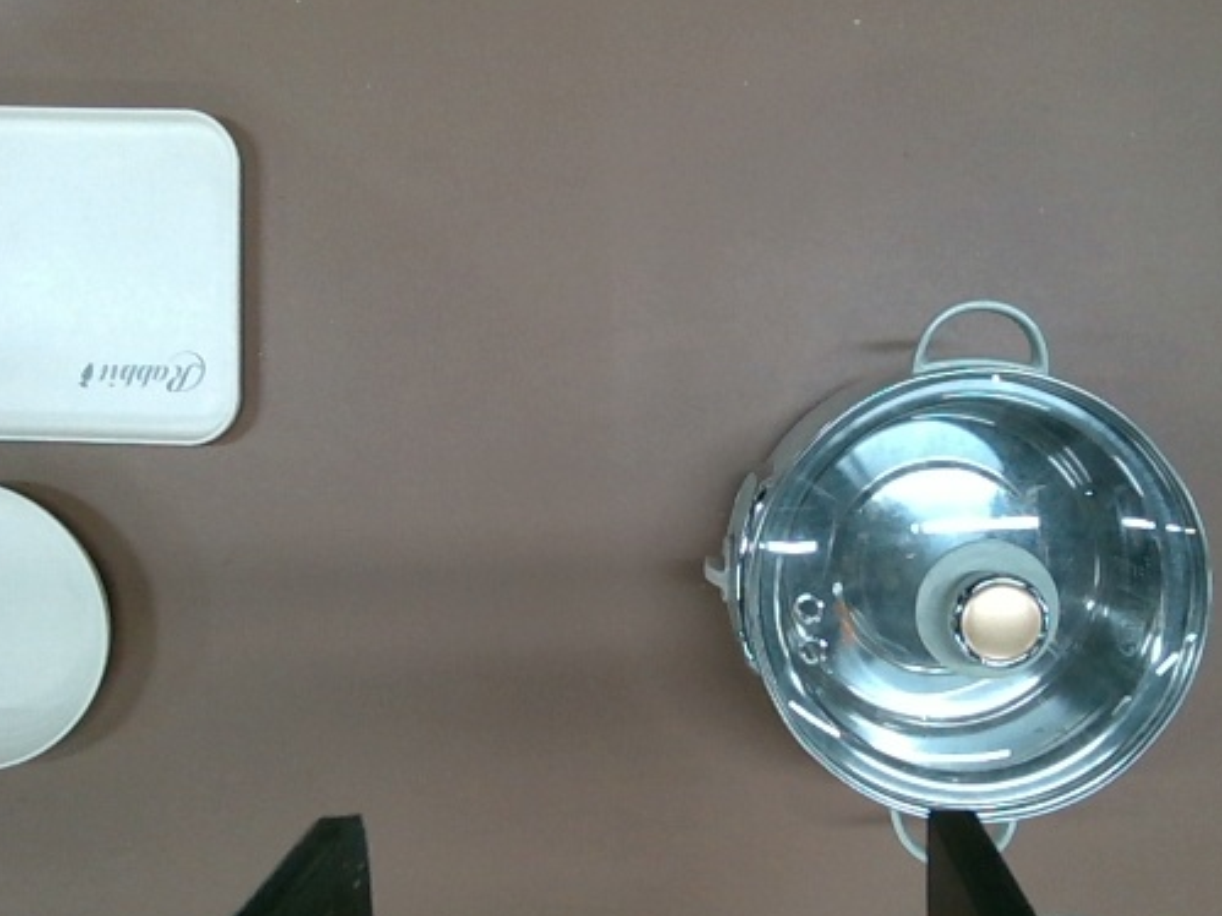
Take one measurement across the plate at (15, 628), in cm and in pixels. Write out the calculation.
Real size ≈ 18.6 cm
Edges: (15, 493), (15, 762)
Size in pixels = 762 − 493 = 269 px
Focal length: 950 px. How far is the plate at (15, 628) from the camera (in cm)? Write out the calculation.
Distance from the camera = focal length × real size / size in pixels = 950 × 18.6 / 269 = 65.7 cm
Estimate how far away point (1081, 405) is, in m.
0.490
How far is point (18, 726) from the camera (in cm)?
65.3
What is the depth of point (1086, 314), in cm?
61.3
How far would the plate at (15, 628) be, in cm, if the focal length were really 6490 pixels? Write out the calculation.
Distance from the camera = focal length × real size / size in pixels = 6490 × 18.6 / 269 = 448.8 cm
